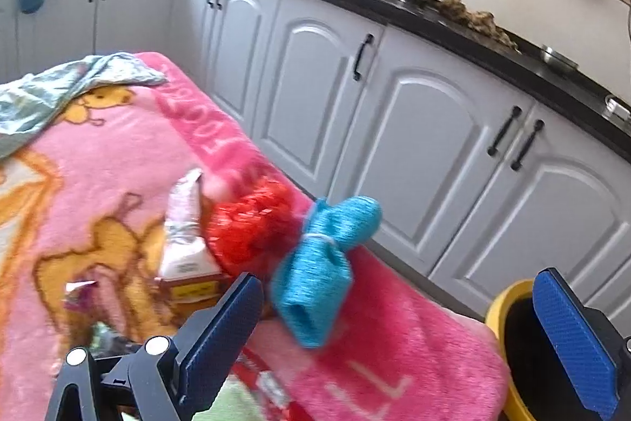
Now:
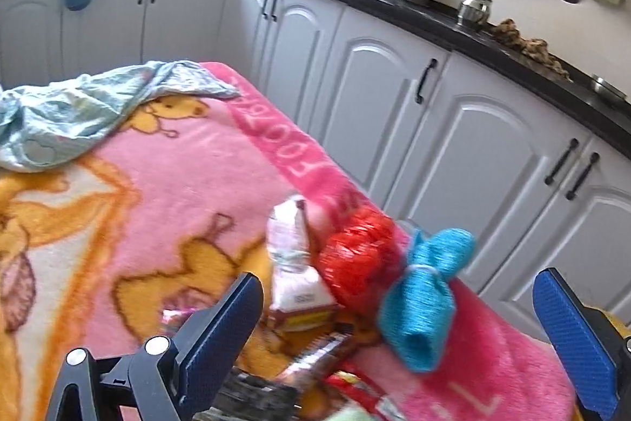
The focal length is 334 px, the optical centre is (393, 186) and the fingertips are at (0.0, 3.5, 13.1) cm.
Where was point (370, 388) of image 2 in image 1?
[251, 362]
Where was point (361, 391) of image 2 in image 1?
[241, 364]
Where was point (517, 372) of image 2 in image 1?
[430, 351]
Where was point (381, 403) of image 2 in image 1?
[260, 379]
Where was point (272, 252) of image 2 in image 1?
[168, 225]
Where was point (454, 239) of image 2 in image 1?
[355, 207]
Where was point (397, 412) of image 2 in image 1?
[276, 388]
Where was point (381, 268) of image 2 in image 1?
[270, 237]
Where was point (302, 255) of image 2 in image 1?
[192, 226]
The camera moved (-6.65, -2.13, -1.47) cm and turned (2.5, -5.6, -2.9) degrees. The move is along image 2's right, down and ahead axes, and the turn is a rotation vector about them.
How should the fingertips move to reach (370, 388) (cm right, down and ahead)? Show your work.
Match in image 1: (251, 362)
Lens distortion: too large to triangulate
Estimated depth ≈ 20.3 cm
Right of the camera ≈ -1.6 cm
Down from the camera ≈ 14.2 cm
Offset = (right, down, depth) − fingertips = (-1.6, 14.2, 20.3) − (0.0, 3.5, 13.1) = (-1.6, 10.7, 7.2) cm
Would closing now pinch that exact spot? no
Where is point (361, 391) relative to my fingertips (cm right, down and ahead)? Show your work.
Match in image 1: (241, 364)
Lens distortion: too large to triangulate
Estimated depth ≈ 20.0 cm
Right of the camera ≈ -2.3 cm
Down from the camera ≈ 14.2 cm
Offset = (right, down, depth) − fingertips = (-2.3, 14.2, 20.0) − (0.0, 3.5, 13.1) = (-2.3, 10.7, 6.9) cm
Would closing now pinch that exact spot? no
